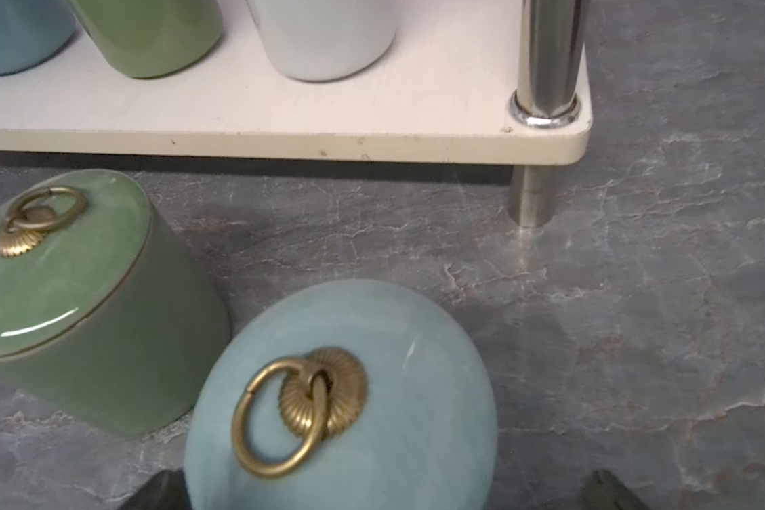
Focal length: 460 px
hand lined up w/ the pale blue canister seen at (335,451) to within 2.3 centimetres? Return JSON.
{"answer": true}

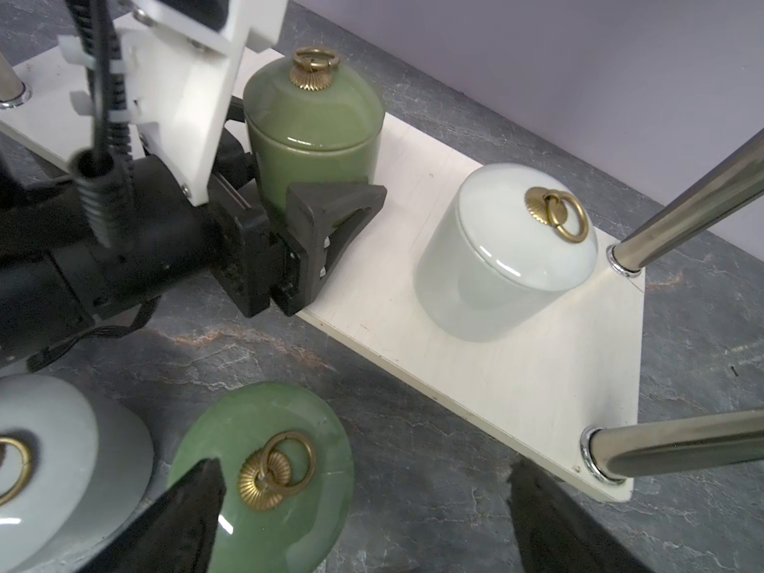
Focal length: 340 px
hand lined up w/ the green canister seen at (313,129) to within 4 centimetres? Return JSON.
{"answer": false}

